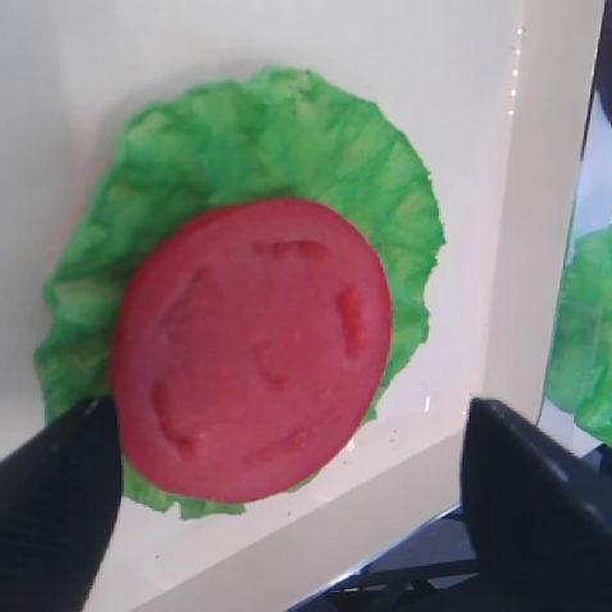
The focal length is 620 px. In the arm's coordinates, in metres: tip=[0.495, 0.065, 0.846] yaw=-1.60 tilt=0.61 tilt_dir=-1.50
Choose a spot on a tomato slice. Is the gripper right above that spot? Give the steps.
Tomato slice: pixel (253, 346)
Spot straight below the gripper: (209, 360)
Gap right in the image ~ 0.012 m
Gap up in the image ~ 0.001 m
Image right, in the arm's axes = (cos(yaw), sin(yaw)) = (cos(-1.60), sin(-1.60)) = (-0.029, -1.000)
Image up, in the arm's axes = (-sin(yaw), cos(yaw)) = (1.000, -0.029)
Move = gap right * image right + gap up * image up = 0.012 * (-0.029, -1.000) + 0.001 * (1.000, -0.029) = (0.001, -0.012) m
Target = tip + move = (0.495, 0.065) + (0.001, -0.012) = (0.496, 0.053) m
Distance to move = sqrt(0.001**2 + (-0.012)**2) = 0.012 m
Lined up (within 0.02 m)? 0.012 < 0.02, so yes
